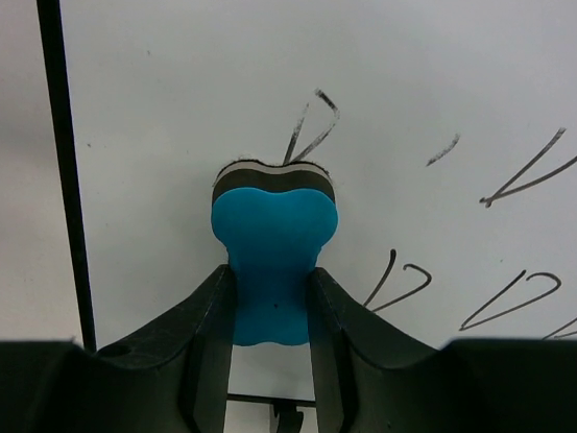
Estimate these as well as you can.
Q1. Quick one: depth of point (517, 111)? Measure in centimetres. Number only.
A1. 13.8

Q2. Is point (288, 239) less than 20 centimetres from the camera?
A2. yes

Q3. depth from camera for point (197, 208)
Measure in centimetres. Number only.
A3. 15.4

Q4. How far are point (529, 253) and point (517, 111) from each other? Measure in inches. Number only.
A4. 2.5

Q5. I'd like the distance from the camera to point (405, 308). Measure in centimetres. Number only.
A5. 18.6

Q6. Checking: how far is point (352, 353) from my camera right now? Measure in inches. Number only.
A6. 2.8

